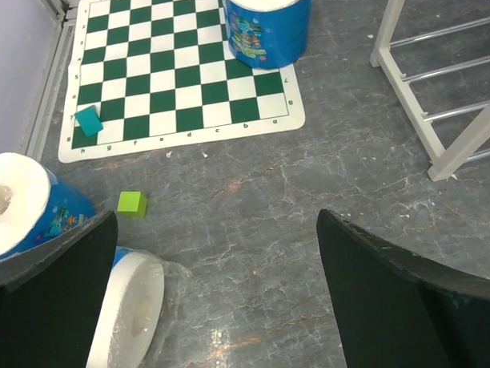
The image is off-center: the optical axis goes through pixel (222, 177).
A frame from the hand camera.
Prompt: State the position of the roll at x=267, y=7 relative to the fingertips of the gripper as x, y, z values in cm, with the camera axes being x forward, y left, z up.
Response: (24.2, -5.3, 21.0)

